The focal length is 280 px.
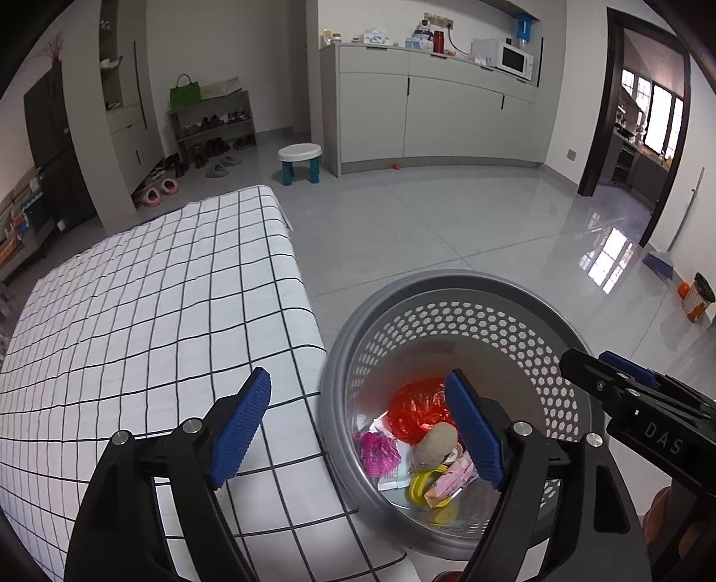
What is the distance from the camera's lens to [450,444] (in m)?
0.311

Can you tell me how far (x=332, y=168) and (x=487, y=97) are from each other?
1227 millimetres

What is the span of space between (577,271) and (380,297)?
129.8 cm

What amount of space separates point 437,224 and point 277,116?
7.457 feet

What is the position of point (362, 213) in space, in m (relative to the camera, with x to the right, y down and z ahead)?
(0.020, -0.409, 1.253)

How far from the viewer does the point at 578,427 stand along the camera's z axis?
0.590 ft

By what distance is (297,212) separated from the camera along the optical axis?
126.9 cm

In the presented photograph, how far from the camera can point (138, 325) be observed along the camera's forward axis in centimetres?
24.5

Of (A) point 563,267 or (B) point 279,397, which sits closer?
(B) point 279,397

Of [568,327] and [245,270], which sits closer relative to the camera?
[568,327]

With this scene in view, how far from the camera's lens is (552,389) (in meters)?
0.240

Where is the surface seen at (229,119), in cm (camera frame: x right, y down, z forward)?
(-123.5, -172.2, 199.6)

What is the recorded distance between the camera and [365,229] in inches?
45.64

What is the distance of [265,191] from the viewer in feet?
1.484

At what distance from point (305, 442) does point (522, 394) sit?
263 millimetres

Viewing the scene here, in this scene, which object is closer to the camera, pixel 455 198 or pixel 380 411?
pixel 380 411

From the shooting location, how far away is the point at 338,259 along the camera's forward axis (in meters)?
1.023

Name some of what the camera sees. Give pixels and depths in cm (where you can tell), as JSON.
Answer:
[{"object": "grey perforated waste basket", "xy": [447, 287], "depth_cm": 27.2}, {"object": "small white stool", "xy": [300, 152], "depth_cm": 135.2}, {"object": "shoe rack", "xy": [211, 126], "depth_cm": 192.9}, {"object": "small bin", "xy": [698, 296]}, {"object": "white black-grid cloth", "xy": [157, 323], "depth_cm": 24.9}, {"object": "red plastic bag", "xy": [414, 405], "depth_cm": 35.0}]
